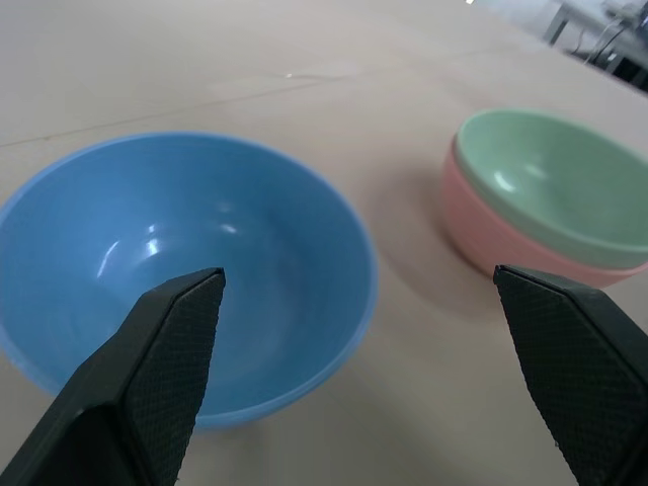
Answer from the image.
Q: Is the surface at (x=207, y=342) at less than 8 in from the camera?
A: Yes.
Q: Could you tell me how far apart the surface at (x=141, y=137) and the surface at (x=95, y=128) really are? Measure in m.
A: 0.113 m.
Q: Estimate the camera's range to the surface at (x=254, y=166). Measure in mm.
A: 196 mm.
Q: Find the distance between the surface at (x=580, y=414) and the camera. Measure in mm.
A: 70 mm.
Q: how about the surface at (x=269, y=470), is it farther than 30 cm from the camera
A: No.
